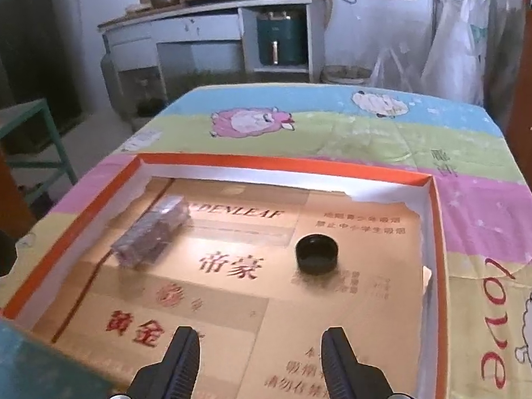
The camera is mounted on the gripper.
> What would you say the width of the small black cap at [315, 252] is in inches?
Roughly 1.2 inches
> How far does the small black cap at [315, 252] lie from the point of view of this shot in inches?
Roughly 9.8 inches
